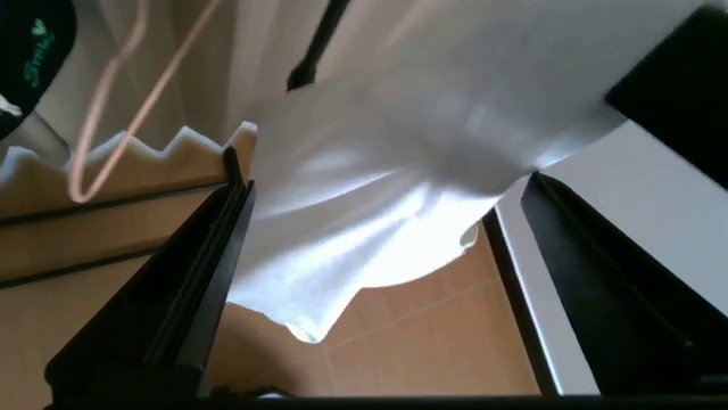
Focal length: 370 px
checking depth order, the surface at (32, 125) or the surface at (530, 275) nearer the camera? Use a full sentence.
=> Between the surface at (32, 125) and the surface at (530, 275), the one that comes first in depth is the surface at (32, 125).
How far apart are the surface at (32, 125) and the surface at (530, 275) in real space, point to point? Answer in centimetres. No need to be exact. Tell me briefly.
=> Straight-line distance, the surface at (32, 125) to the surface at (530, 275): 161cm.
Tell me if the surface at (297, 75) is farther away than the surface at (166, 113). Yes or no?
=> No.
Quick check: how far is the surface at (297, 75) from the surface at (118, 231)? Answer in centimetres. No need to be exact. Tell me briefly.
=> Straight-line distance, the surface at (297, 75) to the surface at (118, 231): 88cm.
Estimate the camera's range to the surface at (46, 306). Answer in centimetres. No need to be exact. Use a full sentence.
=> The range from the camera to the surface at (46, 306) is 97cm.
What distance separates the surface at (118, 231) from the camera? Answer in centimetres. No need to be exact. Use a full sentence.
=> In camera coordinates, the surface at (118, 231) has a depth of 108cm.
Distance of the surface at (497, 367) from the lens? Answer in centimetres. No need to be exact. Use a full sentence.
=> The surface at (497, 367) sits 148cm from the camera.
